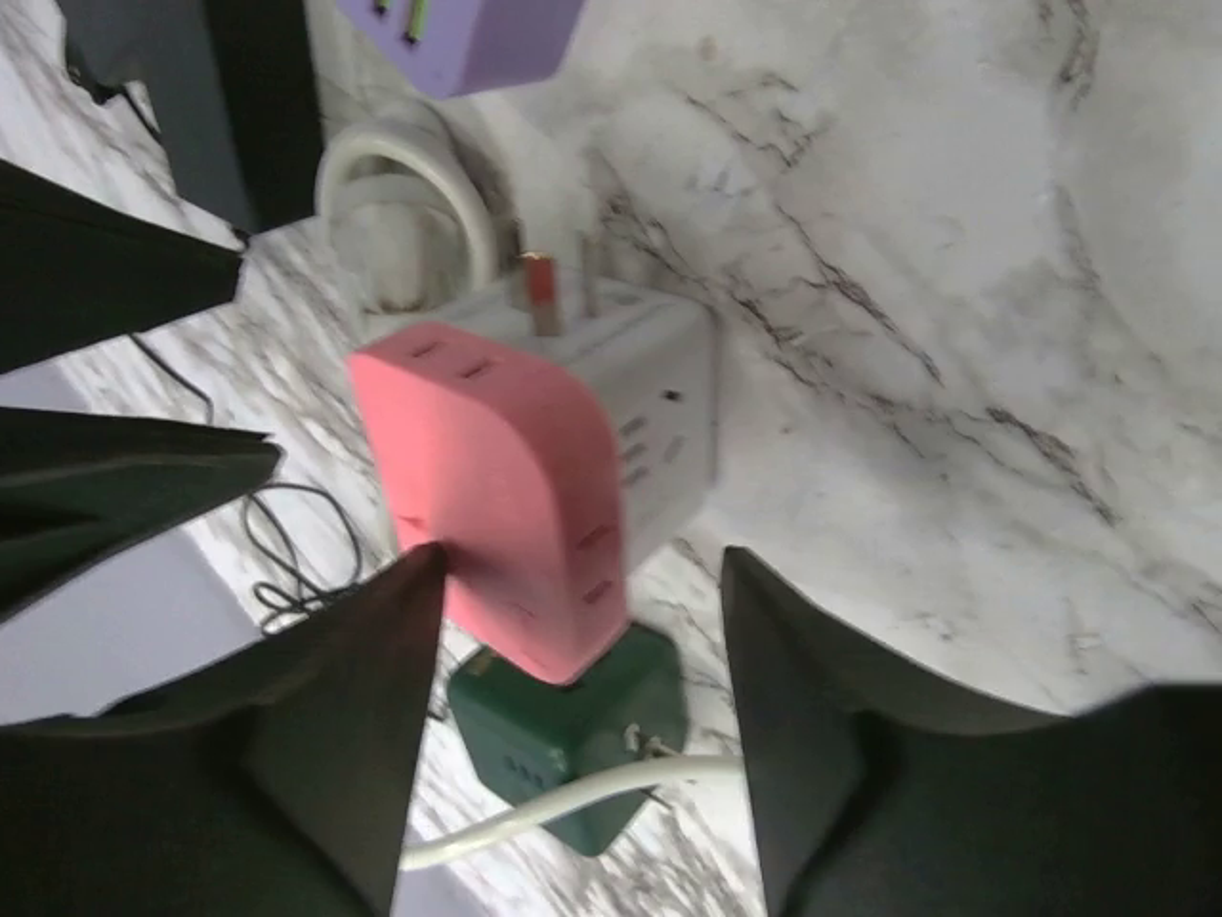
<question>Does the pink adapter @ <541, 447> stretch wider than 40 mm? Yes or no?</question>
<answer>Yes.</answer>
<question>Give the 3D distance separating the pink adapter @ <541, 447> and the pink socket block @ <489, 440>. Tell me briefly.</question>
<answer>roughly 10 mm</answer>
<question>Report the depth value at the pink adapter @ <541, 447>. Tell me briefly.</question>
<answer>I'd say 116 mm.</answer>
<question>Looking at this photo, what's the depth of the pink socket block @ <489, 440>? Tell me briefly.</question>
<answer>I'd estimate 121 mm.</answer>
